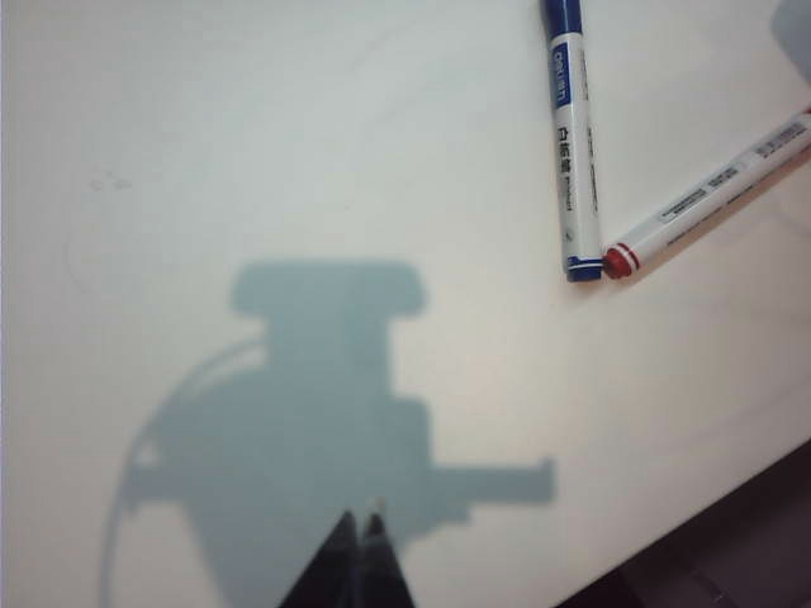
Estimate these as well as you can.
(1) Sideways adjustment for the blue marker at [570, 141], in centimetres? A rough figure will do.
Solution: 8 to the right
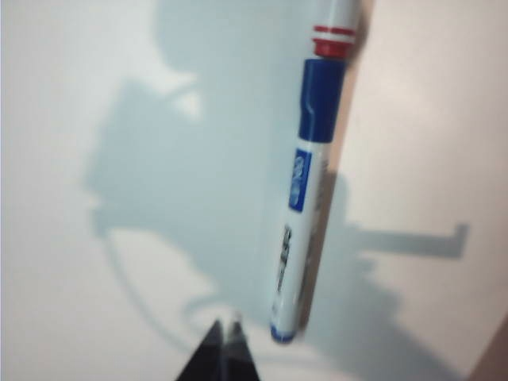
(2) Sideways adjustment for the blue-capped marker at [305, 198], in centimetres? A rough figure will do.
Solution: 3 to the right
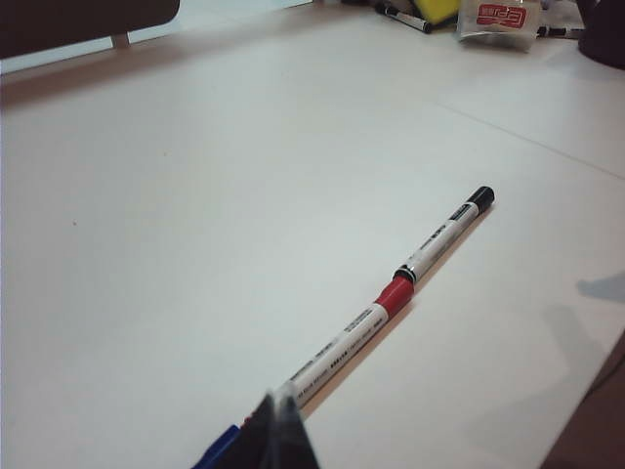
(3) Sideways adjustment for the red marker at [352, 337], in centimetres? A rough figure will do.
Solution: 3 to the right
